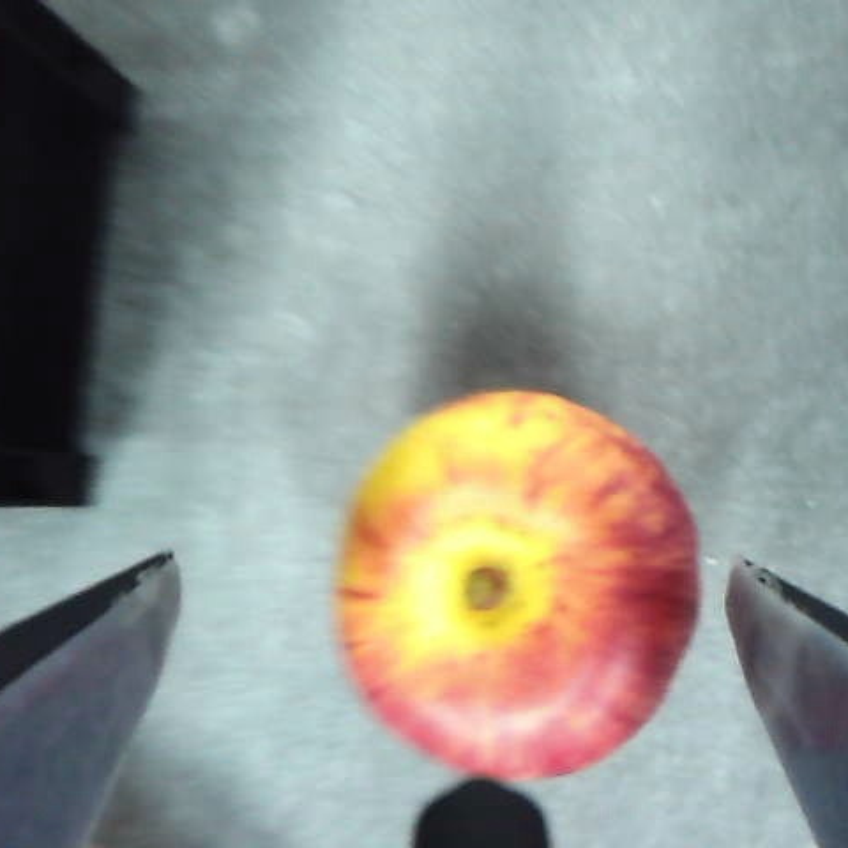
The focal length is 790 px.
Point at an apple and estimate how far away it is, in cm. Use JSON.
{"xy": [514, 585], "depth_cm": 13.9}
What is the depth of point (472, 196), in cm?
21.3
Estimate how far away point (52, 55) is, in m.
0.196
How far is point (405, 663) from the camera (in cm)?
14.1
